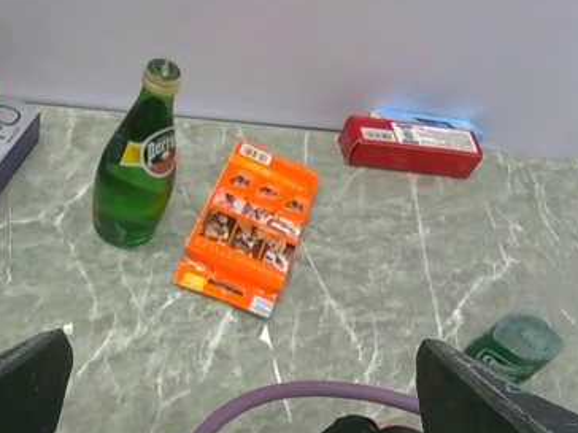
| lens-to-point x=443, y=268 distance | 724 mm |
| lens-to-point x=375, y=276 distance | 677 mm |
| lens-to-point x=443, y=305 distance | 686 mm |
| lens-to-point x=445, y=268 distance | 726 mm |
